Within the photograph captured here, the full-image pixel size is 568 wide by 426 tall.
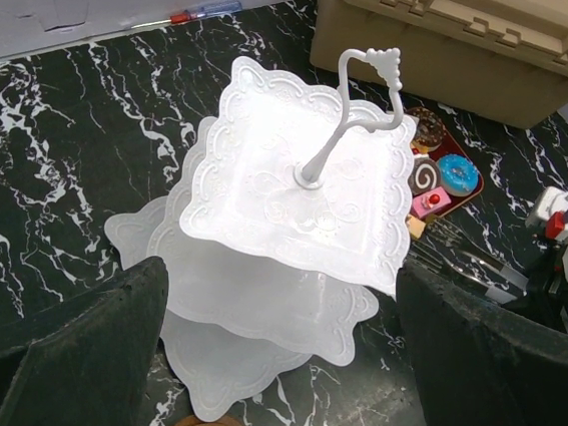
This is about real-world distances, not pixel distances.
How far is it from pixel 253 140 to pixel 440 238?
41.7 cm

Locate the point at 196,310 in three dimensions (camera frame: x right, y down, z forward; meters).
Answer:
(-0.070, 0.078, 0.349)

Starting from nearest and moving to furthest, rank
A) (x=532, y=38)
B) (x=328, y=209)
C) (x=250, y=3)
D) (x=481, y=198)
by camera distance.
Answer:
(x=328, y=209) → (x=532, y=38) → (x=481, y=198) → (x=250, y=3)

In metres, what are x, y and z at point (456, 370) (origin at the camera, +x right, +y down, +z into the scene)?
(0.038, 0.035, 0.095)

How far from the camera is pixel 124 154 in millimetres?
550

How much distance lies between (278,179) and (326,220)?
0.041m

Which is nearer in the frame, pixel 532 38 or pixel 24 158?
pixel 24 158

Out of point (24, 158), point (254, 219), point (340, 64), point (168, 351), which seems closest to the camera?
point (340, 64)

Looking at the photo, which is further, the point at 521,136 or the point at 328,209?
the point at 521,136

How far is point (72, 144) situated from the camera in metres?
0.537

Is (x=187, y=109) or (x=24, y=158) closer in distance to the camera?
(x=24, y=158)

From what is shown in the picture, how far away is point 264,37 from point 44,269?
1.548ft

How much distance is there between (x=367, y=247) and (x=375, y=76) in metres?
0.474

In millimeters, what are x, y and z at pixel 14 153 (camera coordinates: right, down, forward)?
(-320, -70, 513)

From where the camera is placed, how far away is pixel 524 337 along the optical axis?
79 mm

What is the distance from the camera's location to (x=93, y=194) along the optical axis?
517mm

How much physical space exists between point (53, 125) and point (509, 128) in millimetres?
721

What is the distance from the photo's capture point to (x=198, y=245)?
36.9 centimetres

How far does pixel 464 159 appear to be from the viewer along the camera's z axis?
65.3 centimetres

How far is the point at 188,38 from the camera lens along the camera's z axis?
655mm

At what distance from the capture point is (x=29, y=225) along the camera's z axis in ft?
1.589

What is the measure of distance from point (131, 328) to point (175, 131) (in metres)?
0.498

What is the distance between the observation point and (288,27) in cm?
71.9
